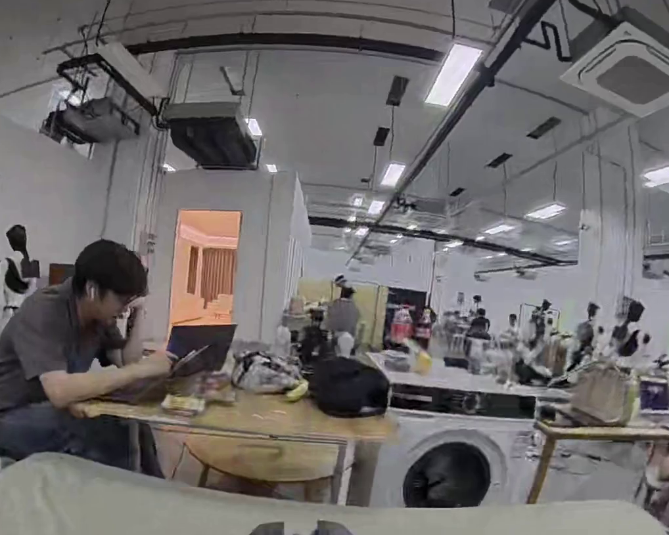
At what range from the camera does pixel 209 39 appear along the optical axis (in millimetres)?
3461

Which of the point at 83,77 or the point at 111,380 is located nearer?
the point at 111,380

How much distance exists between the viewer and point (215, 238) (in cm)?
627.9

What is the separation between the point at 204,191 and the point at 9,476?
5.982 meters

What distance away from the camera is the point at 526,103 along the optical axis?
6380 millimetres

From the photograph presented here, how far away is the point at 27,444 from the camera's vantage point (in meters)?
0.817

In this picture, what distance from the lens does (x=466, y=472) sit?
1208 mm

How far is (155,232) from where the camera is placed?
19.334 feet

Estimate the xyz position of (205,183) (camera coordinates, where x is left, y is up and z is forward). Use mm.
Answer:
(2141, 1513, 6135)

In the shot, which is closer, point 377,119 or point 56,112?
point 56,112

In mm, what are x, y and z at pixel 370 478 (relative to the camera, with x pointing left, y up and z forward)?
(-143, -727, 1155)

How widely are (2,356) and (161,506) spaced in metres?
0.804

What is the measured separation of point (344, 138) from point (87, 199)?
5.393 metres

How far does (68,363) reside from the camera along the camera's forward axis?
950 mm

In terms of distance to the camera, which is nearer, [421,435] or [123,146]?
[421,435]

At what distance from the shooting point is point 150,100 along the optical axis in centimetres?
470.0

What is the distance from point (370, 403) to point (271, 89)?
23.262 ft

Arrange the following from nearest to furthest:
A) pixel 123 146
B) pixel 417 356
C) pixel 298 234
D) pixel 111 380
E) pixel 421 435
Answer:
pixel 111 380 → pixel 421 435 → pixel 417 356 → pixel 123 146 → pixel 298 234

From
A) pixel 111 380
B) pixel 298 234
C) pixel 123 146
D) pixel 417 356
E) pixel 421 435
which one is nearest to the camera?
pixel 111 380

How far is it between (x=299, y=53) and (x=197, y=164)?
262.7 cm

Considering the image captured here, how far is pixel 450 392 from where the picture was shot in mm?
1192

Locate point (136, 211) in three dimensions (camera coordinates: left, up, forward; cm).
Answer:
(307.2, 102.5, 541.9)

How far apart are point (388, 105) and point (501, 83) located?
2.319m
